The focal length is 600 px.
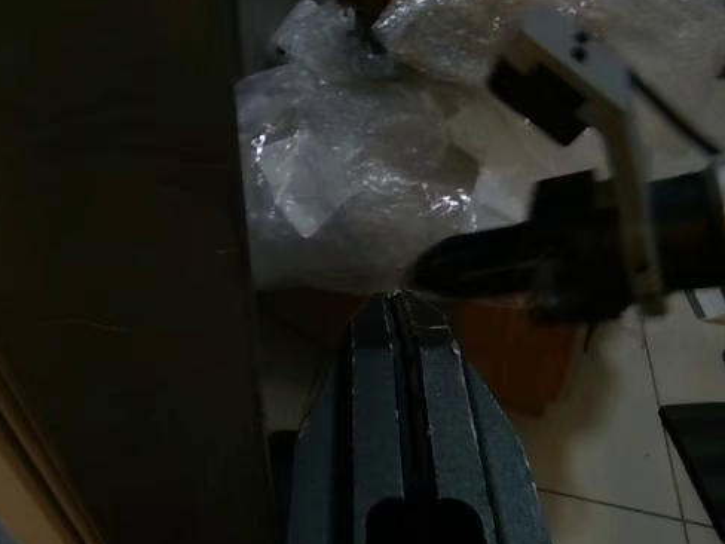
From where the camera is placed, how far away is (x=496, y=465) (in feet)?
0.243

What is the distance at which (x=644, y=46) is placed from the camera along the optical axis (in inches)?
23.91

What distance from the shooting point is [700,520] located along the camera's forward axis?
2.720 ft

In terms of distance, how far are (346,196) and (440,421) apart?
1.933 ft

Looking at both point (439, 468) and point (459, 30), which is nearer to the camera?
point (439, 468)

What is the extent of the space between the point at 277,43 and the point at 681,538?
0.856 meters

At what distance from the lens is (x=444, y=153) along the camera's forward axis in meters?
0.658

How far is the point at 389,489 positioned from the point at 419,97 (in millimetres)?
640

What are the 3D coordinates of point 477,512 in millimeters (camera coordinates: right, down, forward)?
(13, 27, 67)

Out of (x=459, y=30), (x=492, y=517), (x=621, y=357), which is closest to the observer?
(x=492, y=517)

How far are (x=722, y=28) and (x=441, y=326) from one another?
68.4cm

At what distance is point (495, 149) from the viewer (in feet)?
2.083

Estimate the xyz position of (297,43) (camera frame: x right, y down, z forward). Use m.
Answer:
(-0.090, -0.314, 0.799)

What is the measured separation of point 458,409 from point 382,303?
0.028m

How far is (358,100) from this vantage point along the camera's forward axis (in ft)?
2.257

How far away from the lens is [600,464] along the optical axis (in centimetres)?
86.2

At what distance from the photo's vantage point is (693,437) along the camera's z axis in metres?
0.881

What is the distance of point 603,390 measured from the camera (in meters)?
0.926

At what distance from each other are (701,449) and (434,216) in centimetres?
56.7

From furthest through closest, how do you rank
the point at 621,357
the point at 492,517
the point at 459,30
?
the point at 621,357 → the point at 459,30 → the point at 492,517

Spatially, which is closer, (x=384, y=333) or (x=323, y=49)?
(x=384, y=333)

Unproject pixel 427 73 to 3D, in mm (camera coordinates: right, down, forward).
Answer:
(70, -217, 641)

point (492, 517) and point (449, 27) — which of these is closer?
point (492, 517)
